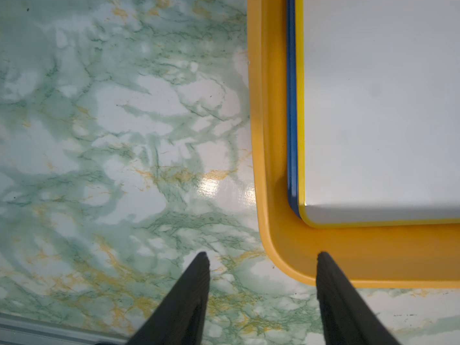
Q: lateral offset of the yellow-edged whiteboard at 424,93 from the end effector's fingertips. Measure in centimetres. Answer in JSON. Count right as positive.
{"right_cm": 13.2}
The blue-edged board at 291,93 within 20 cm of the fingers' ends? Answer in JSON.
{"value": true}
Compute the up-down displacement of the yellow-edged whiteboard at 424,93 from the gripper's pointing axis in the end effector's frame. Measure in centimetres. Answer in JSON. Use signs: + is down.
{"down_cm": -4.1}
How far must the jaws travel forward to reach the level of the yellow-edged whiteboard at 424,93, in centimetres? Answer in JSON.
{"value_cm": 10.8}
